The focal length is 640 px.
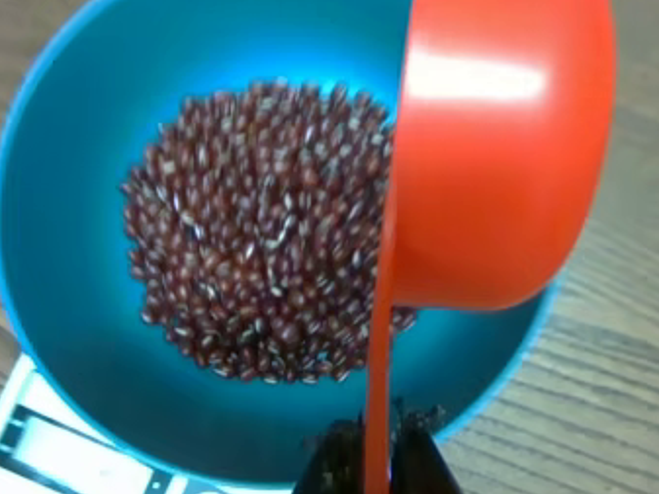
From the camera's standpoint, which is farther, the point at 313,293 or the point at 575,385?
the point at 575,385

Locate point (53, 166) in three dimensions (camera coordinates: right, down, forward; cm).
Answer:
(-8.6, -2.5, 20.8)

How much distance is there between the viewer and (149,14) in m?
0.208

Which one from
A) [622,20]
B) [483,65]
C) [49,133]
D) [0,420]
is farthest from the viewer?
[622,20]

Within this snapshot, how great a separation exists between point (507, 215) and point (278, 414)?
145mm

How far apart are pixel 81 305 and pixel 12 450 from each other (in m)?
0.087

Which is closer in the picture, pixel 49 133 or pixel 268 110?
pixel 49 133

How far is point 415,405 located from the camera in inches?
8.00

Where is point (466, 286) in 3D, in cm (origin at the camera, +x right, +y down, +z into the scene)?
(2.3, 0.7, 10.5)

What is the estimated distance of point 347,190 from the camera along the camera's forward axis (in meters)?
0.238

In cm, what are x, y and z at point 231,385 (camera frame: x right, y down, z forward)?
(-3.4, 4.9, 23.1)

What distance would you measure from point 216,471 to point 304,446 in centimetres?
3.0

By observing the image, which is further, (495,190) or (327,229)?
(327,229)

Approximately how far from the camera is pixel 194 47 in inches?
9.06

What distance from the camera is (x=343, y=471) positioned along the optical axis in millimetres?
75

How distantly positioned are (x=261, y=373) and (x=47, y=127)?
0.107 meters

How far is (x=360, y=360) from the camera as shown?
233mm

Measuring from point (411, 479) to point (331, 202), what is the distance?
0.557 ft

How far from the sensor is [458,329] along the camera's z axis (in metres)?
0.222

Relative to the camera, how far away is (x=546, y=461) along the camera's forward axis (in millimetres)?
269

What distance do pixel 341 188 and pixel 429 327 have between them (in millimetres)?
61

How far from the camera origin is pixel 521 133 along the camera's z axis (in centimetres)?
9.1

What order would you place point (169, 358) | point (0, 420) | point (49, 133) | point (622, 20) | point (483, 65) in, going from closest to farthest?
point (483, 65)
point (49, 133)
point (169, 358)
point (0, 420)
point (622, 20)
